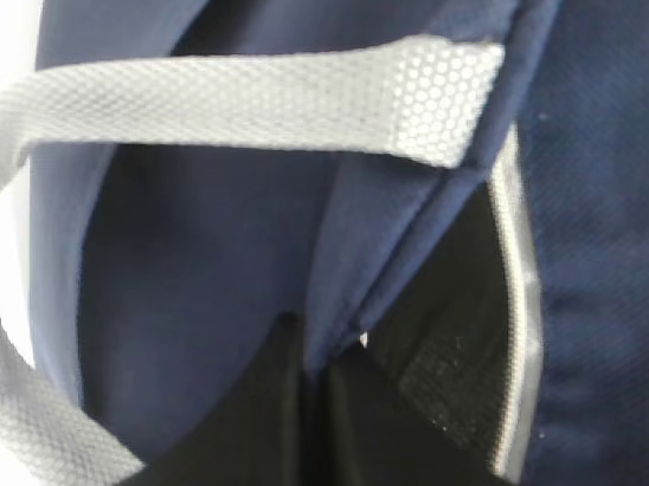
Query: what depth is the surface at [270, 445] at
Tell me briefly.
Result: From the lens, the surface at [270, 445] is about 72 millimetres away.
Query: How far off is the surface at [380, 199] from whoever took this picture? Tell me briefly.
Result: From the viewpoint of this photo, the surface at [380, 199] is 102 millimetres away.
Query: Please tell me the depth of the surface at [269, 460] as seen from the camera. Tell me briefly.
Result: Looking through the camera, the surface at [269, 460] is about 68 millimetres away.
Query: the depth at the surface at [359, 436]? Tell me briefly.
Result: The distance from the camera to the surface at [359, 436] is 75 millimetres.
